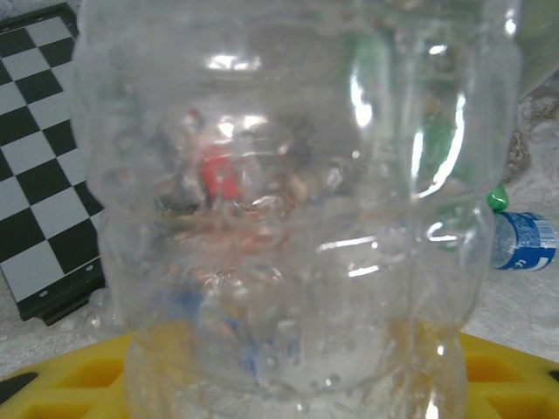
### how far away is the spot at x=535, y=246 from the camera in this shot
(in cm)
34 cm

### What distance is the spot at x=493, y=367 from the camera at? (in cm)
7 cm

### How far are the spot at x=115, y=371 and the spot at x=535, y=246 from each other? (in cm)
40 cm

### Need depth of the spot at x=115, y=371 from the camera. (in cm)
7 cm

